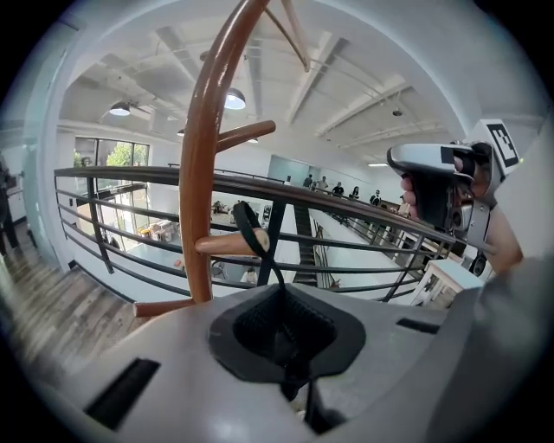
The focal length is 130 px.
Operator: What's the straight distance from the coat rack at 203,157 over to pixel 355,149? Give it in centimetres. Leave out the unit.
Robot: 662
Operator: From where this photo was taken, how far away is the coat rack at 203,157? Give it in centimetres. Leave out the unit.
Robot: 10
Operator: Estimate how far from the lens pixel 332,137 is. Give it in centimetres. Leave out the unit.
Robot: 470
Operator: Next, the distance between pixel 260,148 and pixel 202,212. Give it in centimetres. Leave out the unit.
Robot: 597
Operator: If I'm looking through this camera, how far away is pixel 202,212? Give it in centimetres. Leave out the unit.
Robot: 12
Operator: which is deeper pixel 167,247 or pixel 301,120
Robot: pixel 301,120
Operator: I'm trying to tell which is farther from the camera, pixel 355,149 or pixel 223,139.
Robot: pixel 355,149
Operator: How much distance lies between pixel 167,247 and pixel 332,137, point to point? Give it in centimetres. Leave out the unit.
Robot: 618
